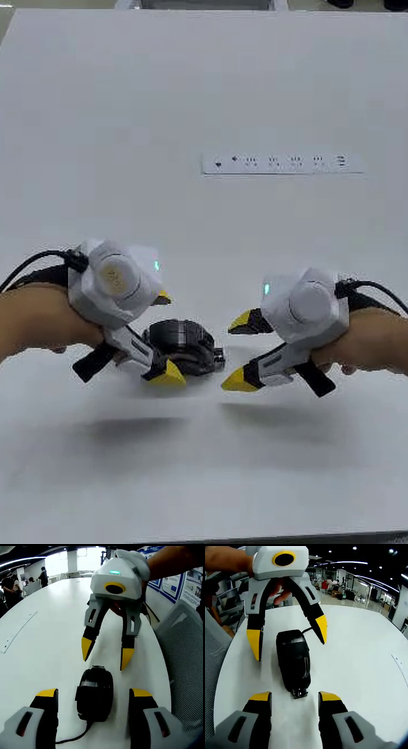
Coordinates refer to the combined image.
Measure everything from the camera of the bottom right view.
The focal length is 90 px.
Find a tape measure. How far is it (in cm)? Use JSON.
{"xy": [293, 660], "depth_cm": 11.1}
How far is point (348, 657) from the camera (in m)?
0.193
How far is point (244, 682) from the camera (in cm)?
15.9
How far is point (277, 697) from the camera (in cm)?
13.9
